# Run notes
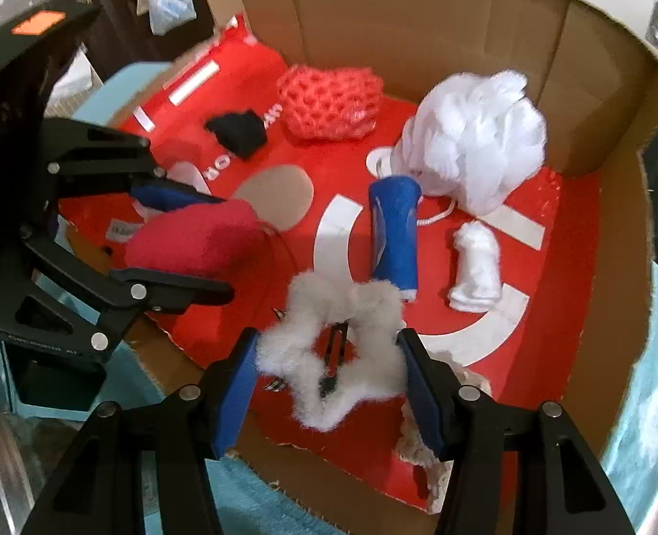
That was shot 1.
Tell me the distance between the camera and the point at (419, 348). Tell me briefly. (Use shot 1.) 99mm or so.
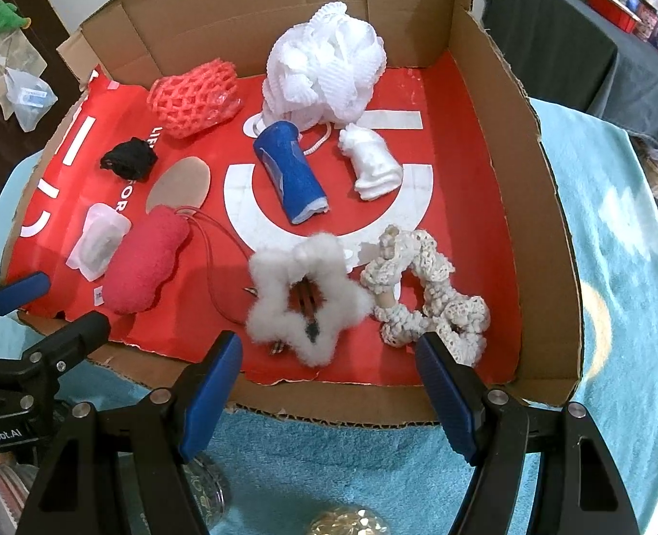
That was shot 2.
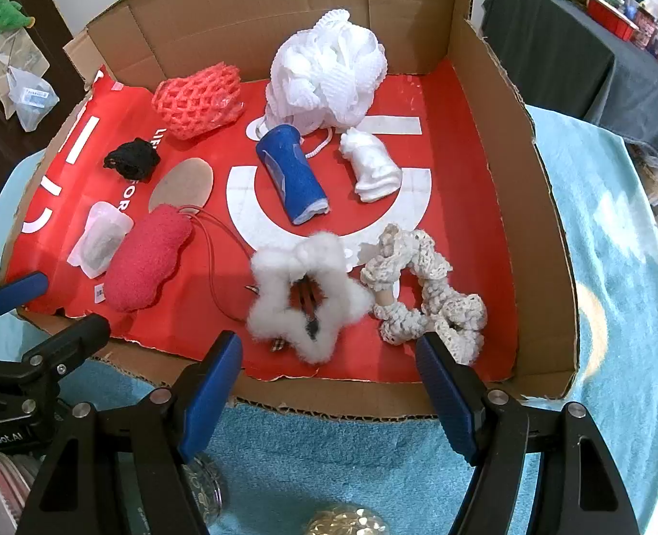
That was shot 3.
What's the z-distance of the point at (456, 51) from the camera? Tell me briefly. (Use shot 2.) That's 169mm.
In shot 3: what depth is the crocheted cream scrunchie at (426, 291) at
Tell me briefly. Depth: 139mm.
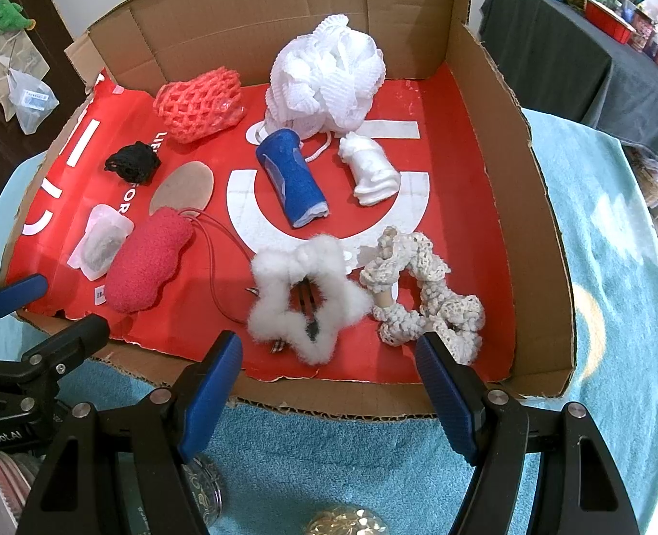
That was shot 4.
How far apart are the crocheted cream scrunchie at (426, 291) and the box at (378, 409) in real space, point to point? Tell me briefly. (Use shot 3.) About 63mm apart.
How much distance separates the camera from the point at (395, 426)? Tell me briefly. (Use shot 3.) The point at (395, 426) sits about 131mm away.
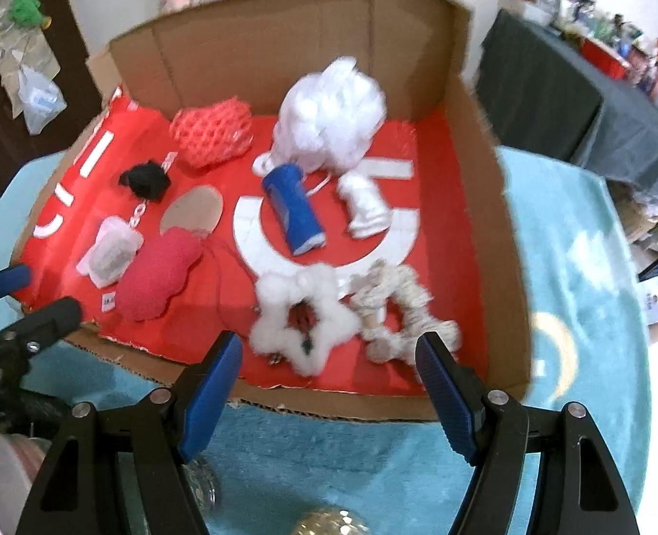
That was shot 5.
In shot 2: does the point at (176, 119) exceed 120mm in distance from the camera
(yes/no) yes
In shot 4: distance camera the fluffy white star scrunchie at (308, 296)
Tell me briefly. About 150mm.
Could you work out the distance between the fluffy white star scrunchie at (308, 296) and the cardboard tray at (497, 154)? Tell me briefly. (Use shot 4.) Roughly 126mm.
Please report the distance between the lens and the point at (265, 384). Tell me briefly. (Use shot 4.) The camera is 123mm from the point at (265, 384).
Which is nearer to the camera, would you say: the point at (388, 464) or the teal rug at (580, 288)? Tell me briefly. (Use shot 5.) The point at (388, 464) is closer to the camera.
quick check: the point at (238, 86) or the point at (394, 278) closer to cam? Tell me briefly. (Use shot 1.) That would be the point at (394, 278).
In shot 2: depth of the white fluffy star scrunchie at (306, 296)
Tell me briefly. Looks like 146mm.
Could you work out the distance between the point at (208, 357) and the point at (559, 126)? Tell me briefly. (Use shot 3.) Somewhere around 327mm.
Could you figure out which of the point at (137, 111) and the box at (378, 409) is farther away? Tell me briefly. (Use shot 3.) Probably the point at (137, 111).
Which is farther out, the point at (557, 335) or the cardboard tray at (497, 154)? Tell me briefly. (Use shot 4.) I'd go with the cardboard tray at (497, 154).
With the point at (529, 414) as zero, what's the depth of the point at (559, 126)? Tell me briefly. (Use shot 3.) by 131mm
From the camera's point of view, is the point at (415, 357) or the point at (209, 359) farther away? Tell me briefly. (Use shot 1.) Farther: the point at (209, 359)
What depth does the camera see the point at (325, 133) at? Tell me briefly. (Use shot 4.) The camera is 208mm from the point at (325, 133).
